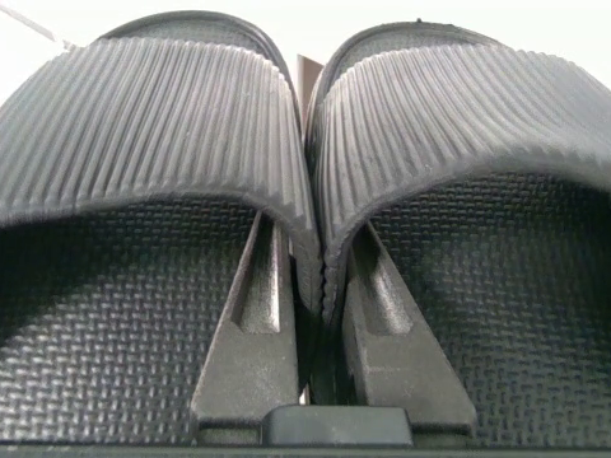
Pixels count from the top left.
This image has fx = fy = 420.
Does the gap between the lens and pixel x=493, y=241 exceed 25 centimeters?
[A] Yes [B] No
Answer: B
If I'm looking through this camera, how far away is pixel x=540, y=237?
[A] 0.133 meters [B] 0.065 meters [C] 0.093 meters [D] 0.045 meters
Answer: A
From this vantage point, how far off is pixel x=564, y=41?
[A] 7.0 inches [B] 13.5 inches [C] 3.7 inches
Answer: B
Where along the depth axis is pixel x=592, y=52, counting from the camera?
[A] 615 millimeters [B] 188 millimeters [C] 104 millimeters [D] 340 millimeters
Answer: D
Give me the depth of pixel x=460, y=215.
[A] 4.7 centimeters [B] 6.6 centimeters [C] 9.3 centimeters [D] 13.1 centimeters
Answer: D
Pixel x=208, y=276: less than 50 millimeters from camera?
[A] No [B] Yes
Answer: A
